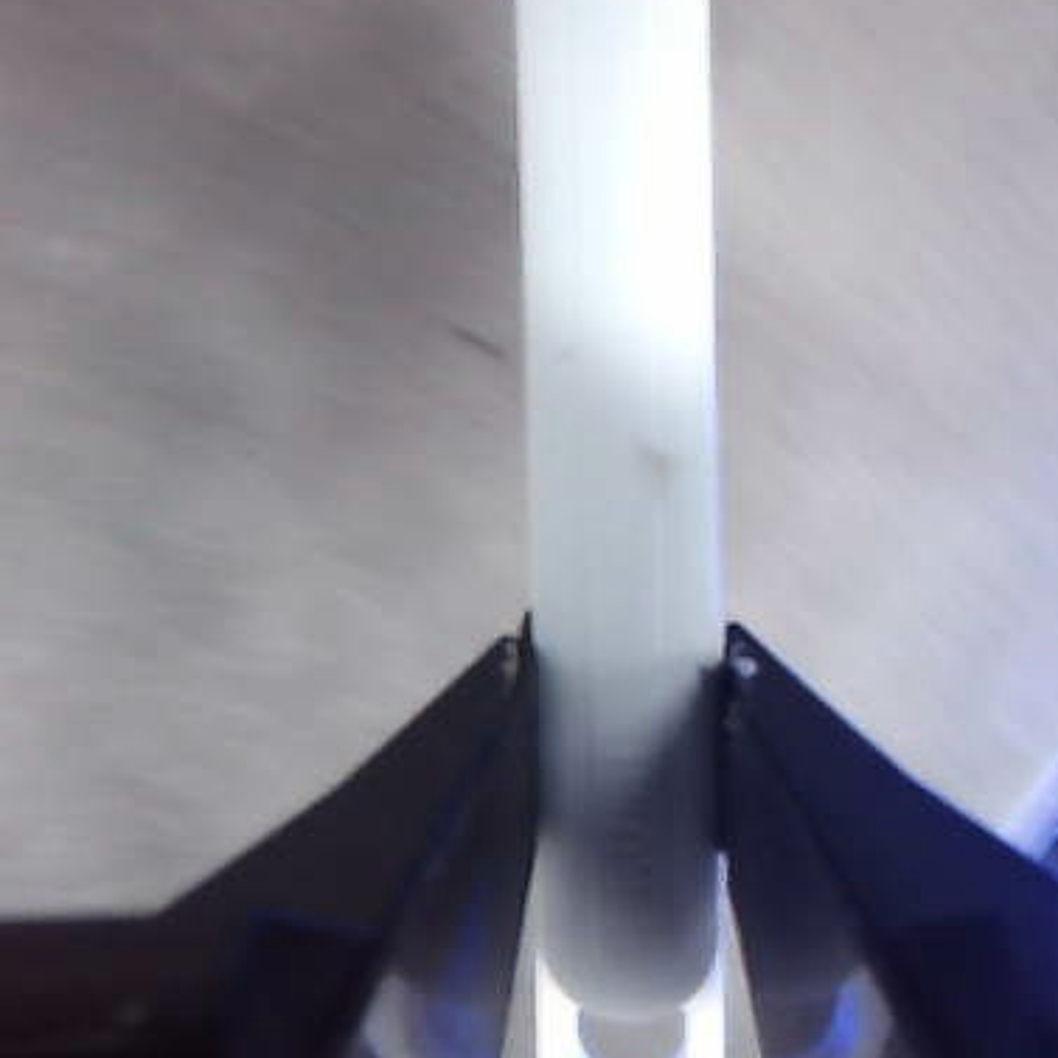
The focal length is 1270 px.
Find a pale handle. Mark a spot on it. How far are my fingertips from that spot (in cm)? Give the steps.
Where the fingertips would meet: at (637, 717), depth ≈ 12.3 cm
Pale handle: at (621, 357), depth ≈ 11.2 cm
Ahead = object depth - fingertip depth = 11.2 - 12.3 = -1.1 cm
Right of the fingertips ≈ -0.2 cm
Down from the fingertips ≈ -3.4 cm
Total distance = √(ahead² + right² + down²) = √((-1.1)² + (-0.2)² + (-3.4)²) = 3.6 cm
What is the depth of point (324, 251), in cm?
28.2
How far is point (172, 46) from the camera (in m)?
0.289
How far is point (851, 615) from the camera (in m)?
0.262
